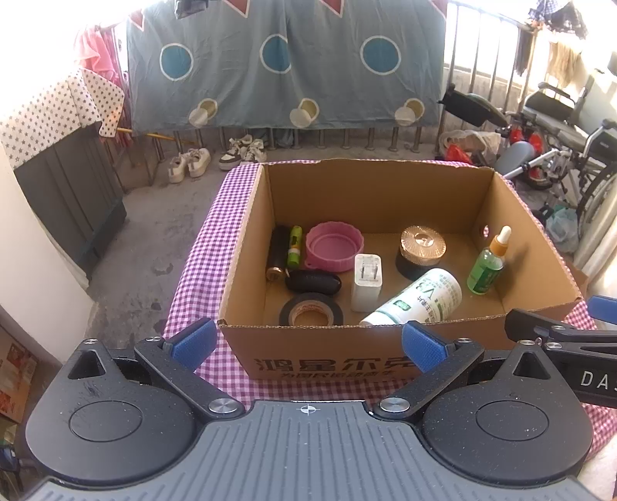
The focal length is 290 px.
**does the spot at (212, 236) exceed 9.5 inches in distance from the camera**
yes

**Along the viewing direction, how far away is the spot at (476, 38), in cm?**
approx. 104.8 centimeters

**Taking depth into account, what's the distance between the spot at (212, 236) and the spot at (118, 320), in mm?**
approx. 698 millimeters

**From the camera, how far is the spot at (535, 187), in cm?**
approx. 128.7 centimeters

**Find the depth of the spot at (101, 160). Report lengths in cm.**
approx. 92.7 centimeters

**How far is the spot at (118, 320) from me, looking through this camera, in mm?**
approx. 811 millimeters

